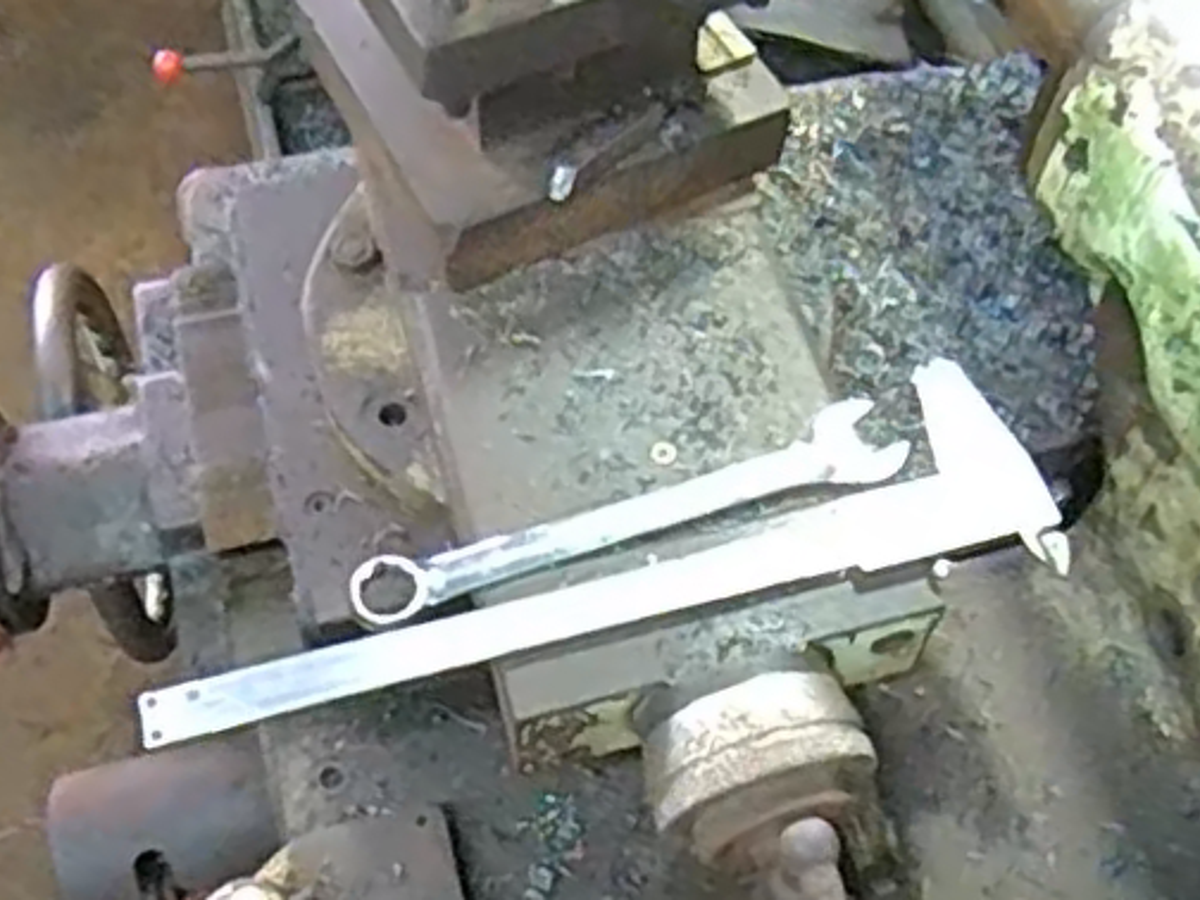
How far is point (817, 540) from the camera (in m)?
0.418
